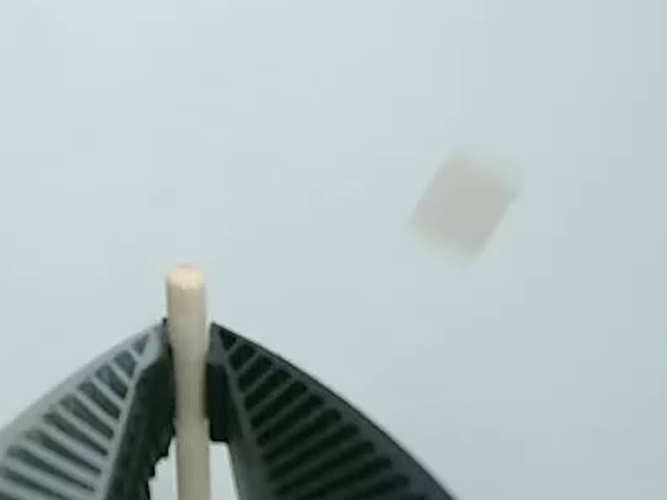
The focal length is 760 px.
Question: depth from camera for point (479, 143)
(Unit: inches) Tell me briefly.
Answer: The z-distance from the camera to point (479, 143) is 19.5 inches.

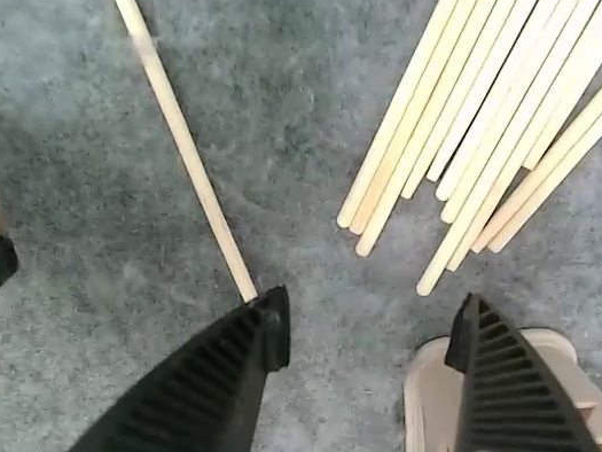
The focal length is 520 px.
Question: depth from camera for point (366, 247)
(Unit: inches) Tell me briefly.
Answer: The z-distance from the camera to point (366, 247) is 7.7 inches.

